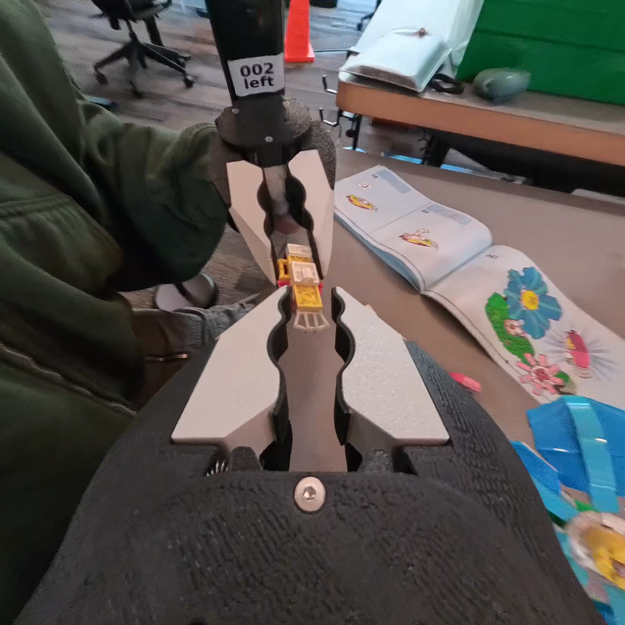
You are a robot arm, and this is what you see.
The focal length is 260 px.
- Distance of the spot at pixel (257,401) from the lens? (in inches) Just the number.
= 2.9
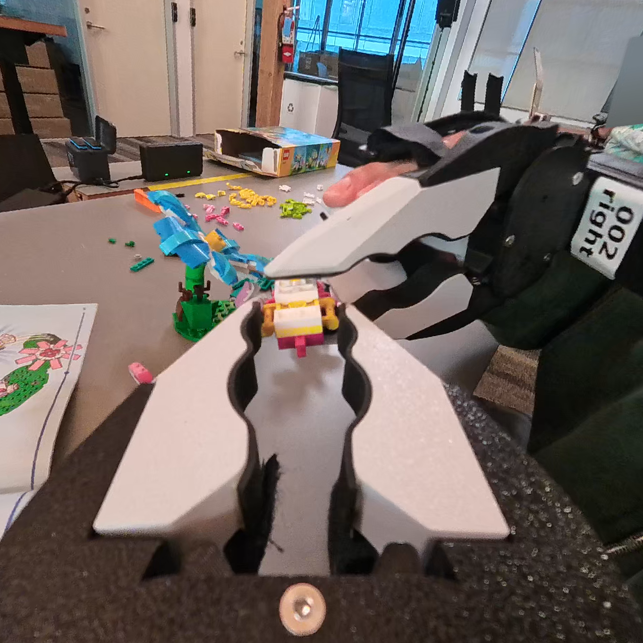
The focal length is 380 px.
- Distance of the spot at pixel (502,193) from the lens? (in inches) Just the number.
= 7.0
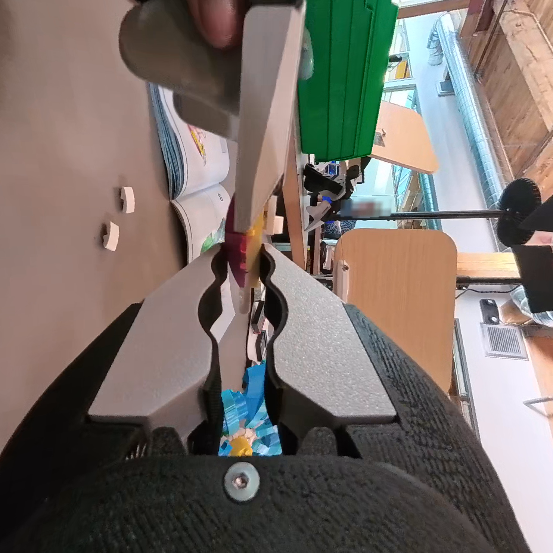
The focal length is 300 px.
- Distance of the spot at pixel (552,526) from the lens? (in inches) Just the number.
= 116.8
